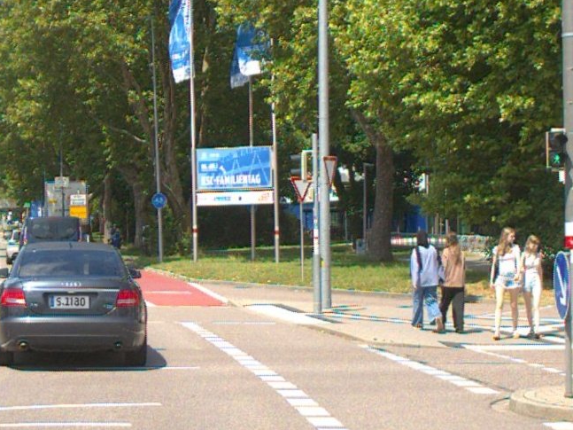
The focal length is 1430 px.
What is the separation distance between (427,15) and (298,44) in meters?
9.21

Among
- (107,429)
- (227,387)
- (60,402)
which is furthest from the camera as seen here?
(227,387)

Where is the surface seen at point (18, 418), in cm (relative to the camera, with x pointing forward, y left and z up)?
(1177, 223, -162)

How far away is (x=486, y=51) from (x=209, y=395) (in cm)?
2416

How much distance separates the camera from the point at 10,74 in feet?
229

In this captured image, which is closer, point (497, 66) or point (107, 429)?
point (107, 429)

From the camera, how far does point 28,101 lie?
65331 mm

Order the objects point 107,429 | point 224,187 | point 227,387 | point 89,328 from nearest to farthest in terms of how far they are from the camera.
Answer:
point 107,429
point 227,387
point 89,328
point 224,187

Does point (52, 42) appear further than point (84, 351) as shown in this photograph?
Yes

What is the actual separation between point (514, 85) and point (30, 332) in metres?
23.1

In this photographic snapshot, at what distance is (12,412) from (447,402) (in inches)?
158

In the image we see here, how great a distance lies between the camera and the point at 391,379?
15283 mm

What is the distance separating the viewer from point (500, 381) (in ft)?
49.9

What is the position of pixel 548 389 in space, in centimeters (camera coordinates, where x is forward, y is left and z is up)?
(1349, -240, -153)

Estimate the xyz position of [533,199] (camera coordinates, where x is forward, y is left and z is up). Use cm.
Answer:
(3925, -656, 40)

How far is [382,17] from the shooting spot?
3987cm

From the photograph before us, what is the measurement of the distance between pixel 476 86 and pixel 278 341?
17703 millimetres

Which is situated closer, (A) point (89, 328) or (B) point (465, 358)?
(A) point (89, 328)

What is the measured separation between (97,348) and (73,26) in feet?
132

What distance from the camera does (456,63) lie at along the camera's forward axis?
38049 millimetres

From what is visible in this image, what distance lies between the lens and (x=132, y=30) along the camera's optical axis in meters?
66.9

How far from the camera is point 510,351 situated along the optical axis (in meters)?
20.2

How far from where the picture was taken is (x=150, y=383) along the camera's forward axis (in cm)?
1467
